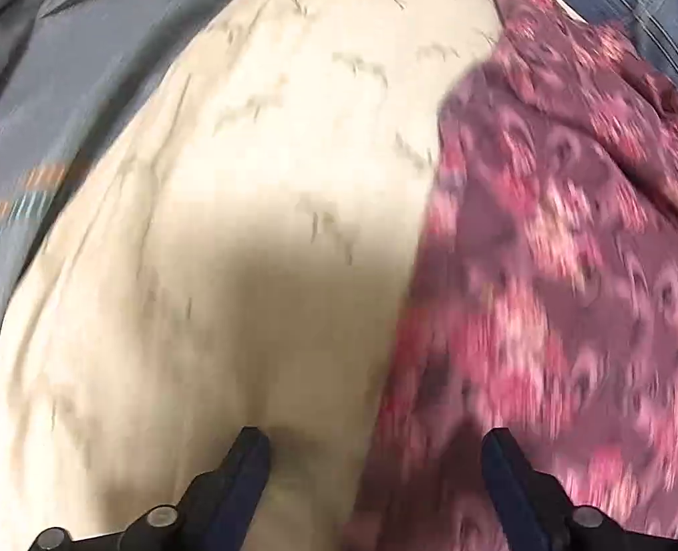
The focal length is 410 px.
What's the depth to the pink-and-purple patterned garment at 583,265? Don't use digits. -> Sixteen centimetres
Give the pixel coordinates of the cream patterned cloth. -> 236,212
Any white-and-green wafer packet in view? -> No
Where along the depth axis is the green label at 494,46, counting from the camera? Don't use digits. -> Not found
